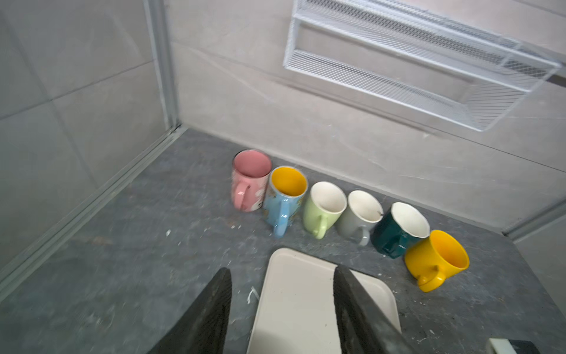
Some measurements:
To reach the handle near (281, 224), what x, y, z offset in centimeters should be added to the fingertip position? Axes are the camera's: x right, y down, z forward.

(-0.1, 5.1, 29.0)

